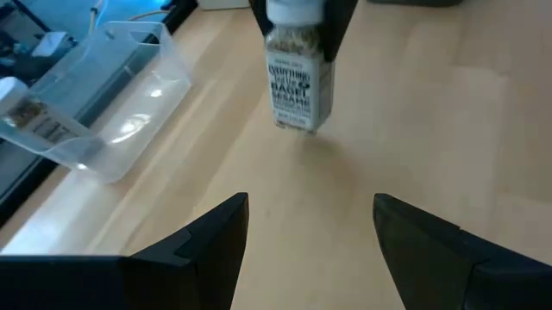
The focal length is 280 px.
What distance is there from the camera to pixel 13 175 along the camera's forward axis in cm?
35.9

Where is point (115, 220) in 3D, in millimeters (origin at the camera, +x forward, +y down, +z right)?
(297, 66, -175)

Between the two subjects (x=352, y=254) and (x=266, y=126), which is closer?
(x=352, y=254)

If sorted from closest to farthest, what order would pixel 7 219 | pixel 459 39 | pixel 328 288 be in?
pixel 328 288 < pixel 459 39 < pixel 7 219

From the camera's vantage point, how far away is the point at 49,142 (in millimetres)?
315

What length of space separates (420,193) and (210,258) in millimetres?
210

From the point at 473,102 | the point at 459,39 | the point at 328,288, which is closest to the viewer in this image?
the point at 328,288

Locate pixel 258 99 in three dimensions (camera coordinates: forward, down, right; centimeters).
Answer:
(33.9, -7.1, -2.4)

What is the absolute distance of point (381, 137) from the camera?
0.876 feet

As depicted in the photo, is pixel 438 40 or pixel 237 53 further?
pixel 237 53

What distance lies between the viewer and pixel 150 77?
0.427m

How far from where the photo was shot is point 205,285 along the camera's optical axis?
0.213 ft

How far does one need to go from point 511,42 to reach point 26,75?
3.219m

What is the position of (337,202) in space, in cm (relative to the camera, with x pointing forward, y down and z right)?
(24.4, 3.9, 5.2)

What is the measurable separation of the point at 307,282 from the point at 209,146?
18.1 cm

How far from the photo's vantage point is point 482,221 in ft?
0.676

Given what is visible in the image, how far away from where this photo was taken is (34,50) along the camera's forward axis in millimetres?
2538

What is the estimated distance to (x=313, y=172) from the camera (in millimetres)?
266

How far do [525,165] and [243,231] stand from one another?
243mm

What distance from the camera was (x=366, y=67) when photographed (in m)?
0.322

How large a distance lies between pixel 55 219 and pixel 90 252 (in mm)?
80

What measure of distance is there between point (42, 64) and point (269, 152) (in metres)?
3.106

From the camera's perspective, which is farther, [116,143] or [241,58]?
[241,58]
